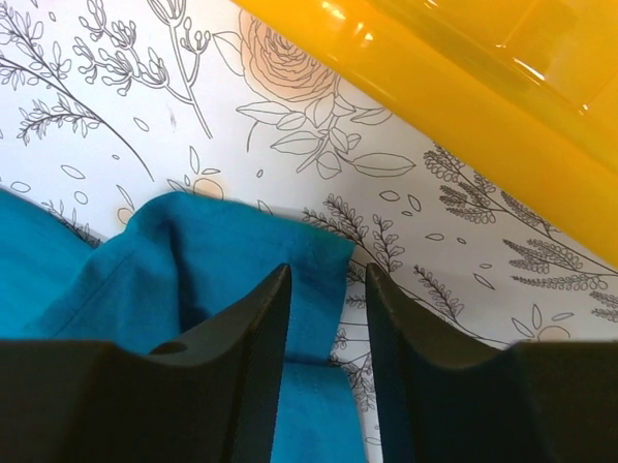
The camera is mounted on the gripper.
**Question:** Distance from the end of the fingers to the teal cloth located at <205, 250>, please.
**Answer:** ~5.2 cm

